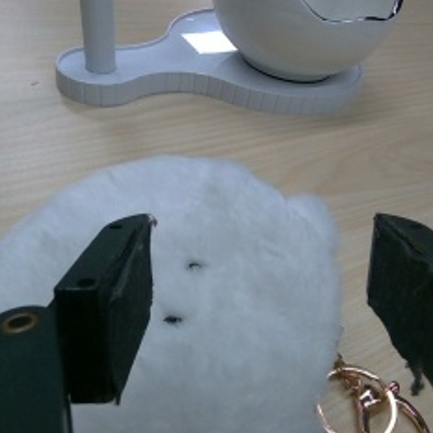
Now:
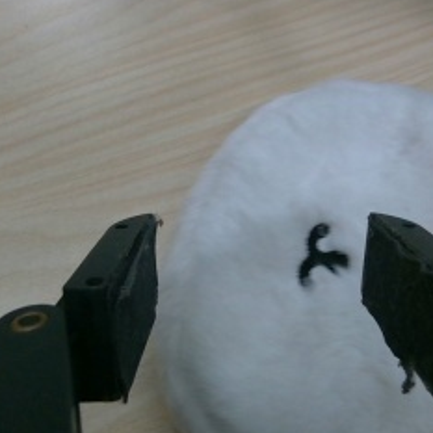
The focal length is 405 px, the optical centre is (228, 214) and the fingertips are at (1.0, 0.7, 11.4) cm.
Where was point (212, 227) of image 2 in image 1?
[17, 245]
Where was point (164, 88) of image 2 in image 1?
[23, 165]
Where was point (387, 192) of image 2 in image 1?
[187, 227]
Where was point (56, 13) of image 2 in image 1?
out of view
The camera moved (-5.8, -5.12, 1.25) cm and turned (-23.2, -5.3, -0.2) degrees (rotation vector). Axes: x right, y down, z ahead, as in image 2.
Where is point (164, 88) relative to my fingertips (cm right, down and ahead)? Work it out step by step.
In image 1: (23, 165)
Lens distortion: small
Without the rotation = (23, 165) rotated by (23.2, 5.3, 0.2) degrees = (44, -15)
Parallax in x = 44 − 164 = -120 px
Pixels from centre = 44 − 228 = -184 px
Depth = (focal length × move right − pixels from centre × move ahead) / parallax = (405 × (-5.8) − (-184) × 1.25) / (-120) = (-2349 − (-230)) / (-120) = -2119 / (-120) = 17.7 cm
Right of the camera = (x − centre x) × depth / focal length = (164 − 228) × 17.7 / 405 = -2.8 cm
Down from the camera = (y − centre y) × depth / focal length = (88 − 214) × 17.7 / 405 = -5.5 cm
From the fingertips = (right, down, depth) − fingertips = (-2.8, -5.5, 17.7) − (1.0, 0.7, 11.4) = (-3.8, -6.2, 6.3) cm
If I closed now, would that point be between the fingertips? no
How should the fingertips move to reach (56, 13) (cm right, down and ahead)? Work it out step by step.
In image 1: out of view, so can't triangulate
Estimated depth ≈ 19.1 cm
Right of the camera = (x − centre x) × depth / focal length = (56 − 228) × 19.1 / 405 = -8.1 cm
Down from the camera = (y − centre y) × depth / focal length = (13 − 214) × 19.1 / 405 = -9.5 cm
From the fingertips = (right, down, depth) − fingertips = (-8.1, -9.5, 19.1) − (1.0, 0.7, 11.4) = (-9.1, -10.2, 7.7) cm
If I closed now, would that point be between the fingertips? no
